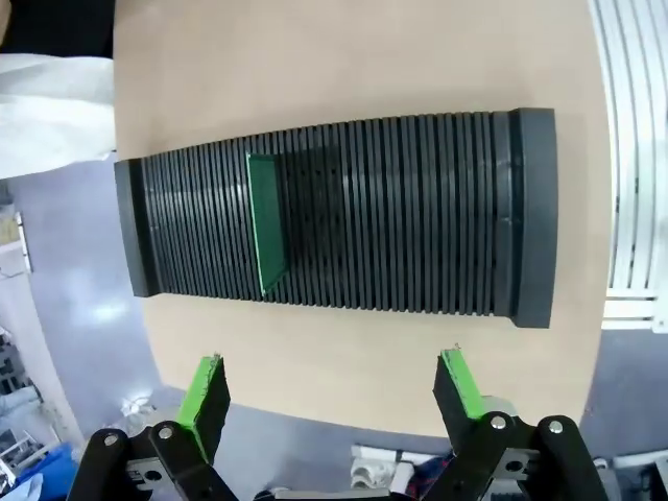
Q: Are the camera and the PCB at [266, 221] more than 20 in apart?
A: Nope.
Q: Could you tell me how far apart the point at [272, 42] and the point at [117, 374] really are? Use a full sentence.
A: The straight-line distance between the point at [272, 42] and the point at [117, 374] is 90.4 in.
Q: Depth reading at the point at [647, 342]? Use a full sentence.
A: The estimated depth of the point at [647, 342] from the camera is 35.4 in.
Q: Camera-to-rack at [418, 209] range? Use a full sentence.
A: The rack at [418, 209] sits 12.7 in from the camera.
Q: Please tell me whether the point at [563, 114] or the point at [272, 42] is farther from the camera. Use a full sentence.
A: Of the pair the point at [563, 114] and the point at [272, 42], the one farther out is the point at [272, 42].
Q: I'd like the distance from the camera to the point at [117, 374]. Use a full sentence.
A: In camera coordinates, the point at [117, 374] has a depth of 78.9 in.
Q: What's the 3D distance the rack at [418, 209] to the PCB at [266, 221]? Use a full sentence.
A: In the real scene, the rack at [418, 209] and the PCB at [266, 221] are separated by 5.3 in, point to point.
